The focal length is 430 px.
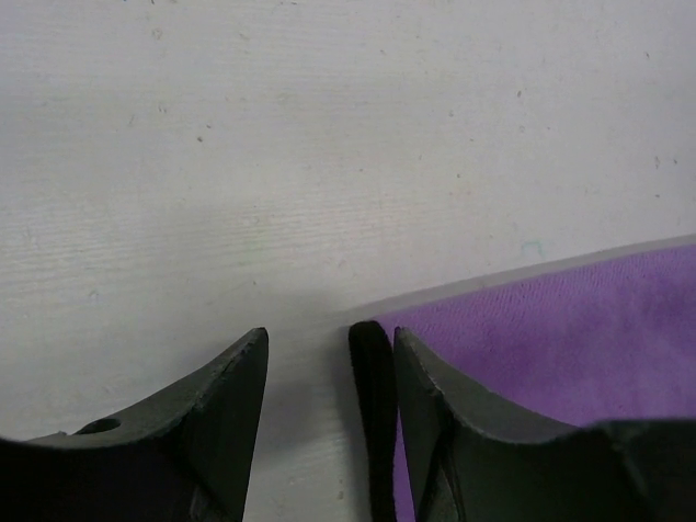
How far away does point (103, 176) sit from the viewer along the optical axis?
0.162 meters

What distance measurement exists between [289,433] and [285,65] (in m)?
0.157

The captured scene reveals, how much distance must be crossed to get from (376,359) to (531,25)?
19.7cm

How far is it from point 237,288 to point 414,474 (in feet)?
0.332

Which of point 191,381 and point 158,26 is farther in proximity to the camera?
point 158,26

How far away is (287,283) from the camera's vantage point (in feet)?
0.588

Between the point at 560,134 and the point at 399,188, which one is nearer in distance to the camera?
the point at 399,188

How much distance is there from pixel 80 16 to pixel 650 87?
11.68 inches

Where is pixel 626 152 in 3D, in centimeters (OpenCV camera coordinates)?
(16.0, -6.2, 24.1)

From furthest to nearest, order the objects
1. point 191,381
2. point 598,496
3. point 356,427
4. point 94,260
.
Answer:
point 356,427
point 94,260
point 191,381
point 598,496

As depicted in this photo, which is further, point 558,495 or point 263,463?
point 263,463

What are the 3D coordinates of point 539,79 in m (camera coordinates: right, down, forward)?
(0.103, -0.097, 0.226)

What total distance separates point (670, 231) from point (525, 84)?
0.410 feet

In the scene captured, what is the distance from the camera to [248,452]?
0.115m

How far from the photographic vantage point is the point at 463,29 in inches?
8.45

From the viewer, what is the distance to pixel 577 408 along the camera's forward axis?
209 mm

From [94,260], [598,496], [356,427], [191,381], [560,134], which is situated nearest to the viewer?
[598,496]

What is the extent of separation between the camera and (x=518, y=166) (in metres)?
0.218

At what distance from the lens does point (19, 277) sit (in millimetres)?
152

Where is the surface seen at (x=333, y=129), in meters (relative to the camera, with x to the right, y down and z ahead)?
(-0.006, -0.058, 0.190)

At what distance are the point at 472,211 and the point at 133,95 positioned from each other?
15.6cm

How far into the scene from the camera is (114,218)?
0.532 ft

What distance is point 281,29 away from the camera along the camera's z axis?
187 millimetres
